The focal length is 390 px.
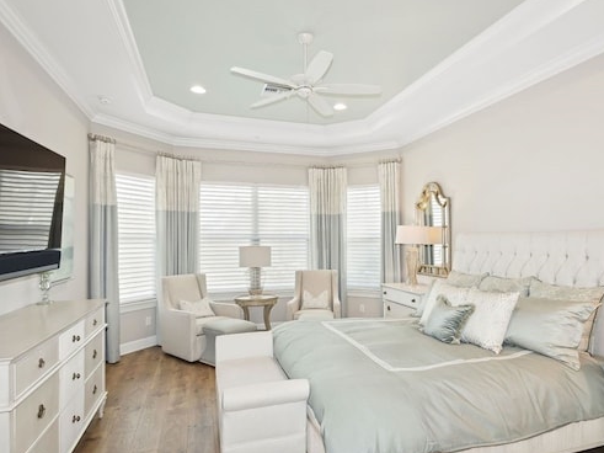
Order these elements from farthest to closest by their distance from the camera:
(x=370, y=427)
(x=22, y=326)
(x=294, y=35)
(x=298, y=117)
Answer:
1. (x=298, y=117)
2. (x=294, y=35)
3. (x=22, y=326)
4. (x=370, y=427)

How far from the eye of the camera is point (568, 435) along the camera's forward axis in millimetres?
2143

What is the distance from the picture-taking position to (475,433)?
1.91m

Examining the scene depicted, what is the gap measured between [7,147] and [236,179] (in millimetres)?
3786

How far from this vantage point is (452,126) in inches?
181

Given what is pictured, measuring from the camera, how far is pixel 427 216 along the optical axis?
504 cm

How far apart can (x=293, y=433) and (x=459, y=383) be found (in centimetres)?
96

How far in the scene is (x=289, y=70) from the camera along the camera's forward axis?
387 centimetres

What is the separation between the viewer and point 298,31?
3188 millimetres

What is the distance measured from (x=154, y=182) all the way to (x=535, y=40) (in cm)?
474

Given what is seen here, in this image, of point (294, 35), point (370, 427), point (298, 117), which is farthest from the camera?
point (298, 117)

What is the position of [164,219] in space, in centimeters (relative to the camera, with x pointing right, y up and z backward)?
(-186, 9, -551)

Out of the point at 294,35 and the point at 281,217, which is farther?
the point at 281,217

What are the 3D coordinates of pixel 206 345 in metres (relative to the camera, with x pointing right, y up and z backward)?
(-1.12, -1.41, -4.67)

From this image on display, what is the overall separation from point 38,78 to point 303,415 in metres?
3.31

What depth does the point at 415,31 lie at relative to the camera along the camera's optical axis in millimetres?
3117

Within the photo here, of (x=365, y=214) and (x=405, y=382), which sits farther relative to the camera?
(x=365, y=214)

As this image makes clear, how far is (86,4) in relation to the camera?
2.67m

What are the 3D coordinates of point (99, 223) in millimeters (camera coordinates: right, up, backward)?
(-2329, 29, -4719)

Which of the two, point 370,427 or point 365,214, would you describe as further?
point 365,214

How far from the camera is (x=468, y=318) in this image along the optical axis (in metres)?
2.75

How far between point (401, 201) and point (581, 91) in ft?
9.77

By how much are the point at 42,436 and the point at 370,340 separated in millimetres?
2005
